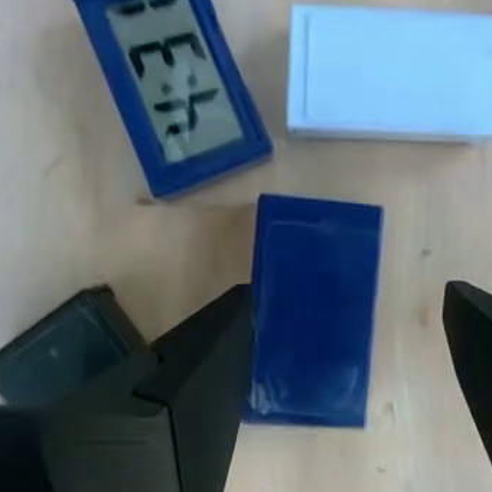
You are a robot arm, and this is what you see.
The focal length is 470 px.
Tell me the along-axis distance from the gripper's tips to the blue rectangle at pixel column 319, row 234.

2.3cm.

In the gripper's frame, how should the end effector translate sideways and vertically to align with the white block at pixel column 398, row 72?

Right by 1.2cm; up by 5.1cm.

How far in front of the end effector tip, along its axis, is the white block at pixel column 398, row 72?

4.1cm.

